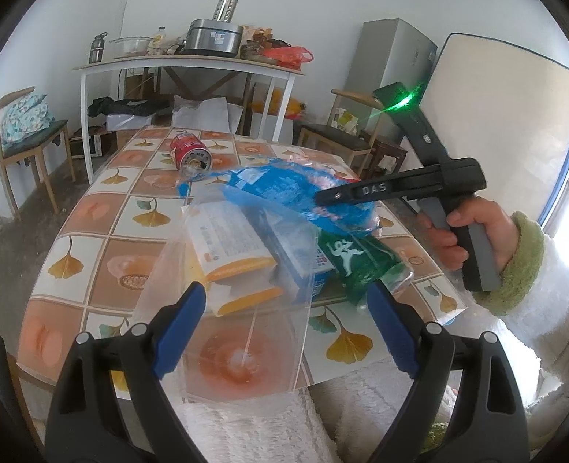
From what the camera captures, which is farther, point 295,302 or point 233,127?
point 233,127

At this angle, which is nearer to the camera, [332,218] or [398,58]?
[332,218]

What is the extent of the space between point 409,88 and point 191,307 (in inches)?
93.81

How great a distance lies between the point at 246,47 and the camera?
85.8 centimetres

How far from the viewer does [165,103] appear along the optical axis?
110.8cm

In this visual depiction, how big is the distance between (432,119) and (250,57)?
1.61m

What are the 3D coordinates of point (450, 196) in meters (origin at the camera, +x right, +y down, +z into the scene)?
(0.131, -0.027, 0.140)

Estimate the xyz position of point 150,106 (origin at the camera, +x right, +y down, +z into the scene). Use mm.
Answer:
(-759, -694, 955)

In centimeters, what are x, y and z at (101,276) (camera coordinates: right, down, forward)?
(-18.6, 4.7, 16.9)

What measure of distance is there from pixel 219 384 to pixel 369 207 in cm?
21.2

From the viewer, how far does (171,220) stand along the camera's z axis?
0.879ft

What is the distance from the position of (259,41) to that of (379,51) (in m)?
1.20

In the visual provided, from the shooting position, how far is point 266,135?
5.960 ft

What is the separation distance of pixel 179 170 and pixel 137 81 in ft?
5.25

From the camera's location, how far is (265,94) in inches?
76.02

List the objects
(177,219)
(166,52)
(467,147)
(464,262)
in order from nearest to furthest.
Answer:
(464,262) < (177,219) < (166,52) < (467,147)

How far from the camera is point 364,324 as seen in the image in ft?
0.70

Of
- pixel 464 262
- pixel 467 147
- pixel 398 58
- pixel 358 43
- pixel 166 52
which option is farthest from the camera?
pixel 358 43

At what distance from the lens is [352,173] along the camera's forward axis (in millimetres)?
579

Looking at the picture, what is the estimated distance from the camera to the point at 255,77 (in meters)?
1.89

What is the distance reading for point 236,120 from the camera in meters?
1.47

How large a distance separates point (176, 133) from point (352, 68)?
88.58 inches

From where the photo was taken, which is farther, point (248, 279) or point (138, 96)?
point (138, 96)
